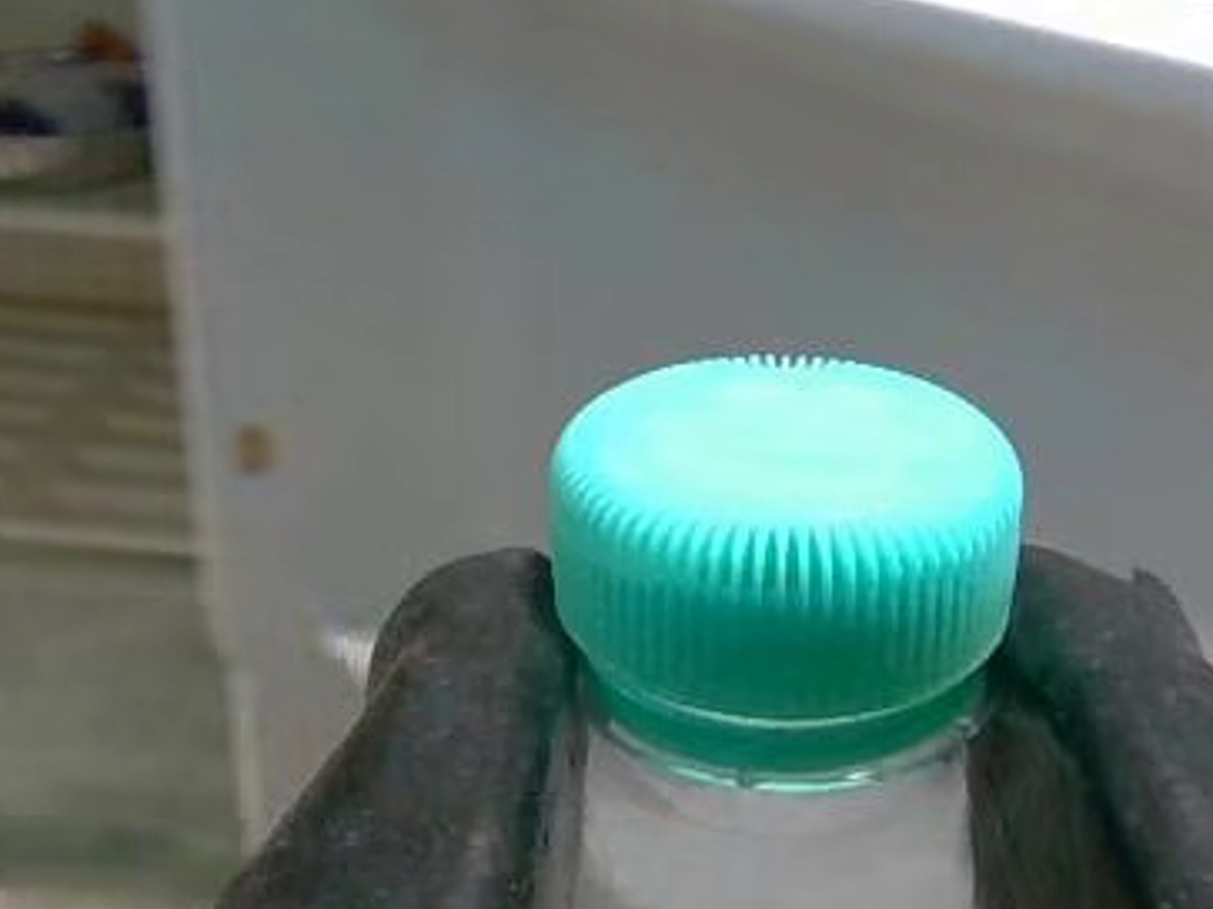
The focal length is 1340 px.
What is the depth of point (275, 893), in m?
0.063
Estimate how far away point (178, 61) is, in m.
0.305
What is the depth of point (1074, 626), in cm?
8.0
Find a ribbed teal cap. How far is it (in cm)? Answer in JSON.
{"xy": [783, 533], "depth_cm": 7.4}
